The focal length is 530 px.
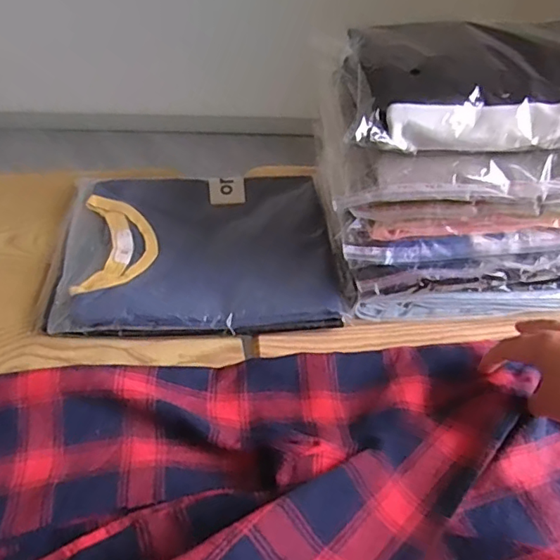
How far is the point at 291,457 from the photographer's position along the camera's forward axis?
36.5 centimetres

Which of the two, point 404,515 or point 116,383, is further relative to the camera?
point 116,383

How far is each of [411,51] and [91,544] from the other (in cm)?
41.2

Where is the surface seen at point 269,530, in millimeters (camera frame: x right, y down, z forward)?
(-7, 149, 316)

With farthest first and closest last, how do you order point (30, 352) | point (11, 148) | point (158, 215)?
point (11, 148) > point (158, 215) > point (30, 352)

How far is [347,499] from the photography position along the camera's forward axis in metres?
0.347

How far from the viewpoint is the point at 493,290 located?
50.3cm

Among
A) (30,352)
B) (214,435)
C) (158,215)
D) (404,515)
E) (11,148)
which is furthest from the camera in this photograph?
(11,148)

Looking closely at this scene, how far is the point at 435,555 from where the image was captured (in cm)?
34.4

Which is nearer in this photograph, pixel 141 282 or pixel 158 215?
pixel 141 282

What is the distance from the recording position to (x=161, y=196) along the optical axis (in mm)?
576

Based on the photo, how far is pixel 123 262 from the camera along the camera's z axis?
0.516 m

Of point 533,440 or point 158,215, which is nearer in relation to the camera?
point 533,440

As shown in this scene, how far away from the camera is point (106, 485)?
37.1cm

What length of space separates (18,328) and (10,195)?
22.6 cm

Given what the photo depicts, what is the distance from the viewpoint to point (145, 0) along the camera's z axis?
79.13 inches

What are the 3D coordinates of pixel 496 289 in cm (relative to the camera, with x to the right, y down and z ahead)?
(20.5, 0.9, 50.3)

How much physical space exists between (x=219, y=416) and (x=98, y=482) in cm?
10.3

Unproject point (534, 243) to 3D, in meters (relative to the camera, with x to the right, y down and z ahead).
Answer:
(0.225, -0.033, 0.469)

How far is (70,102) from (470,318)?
206.4 cm

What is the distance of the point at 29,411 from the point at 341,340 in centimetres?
27.2

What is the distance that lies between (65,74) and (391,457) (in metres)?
2.159

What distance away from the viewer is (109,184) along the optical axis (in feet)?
1.919
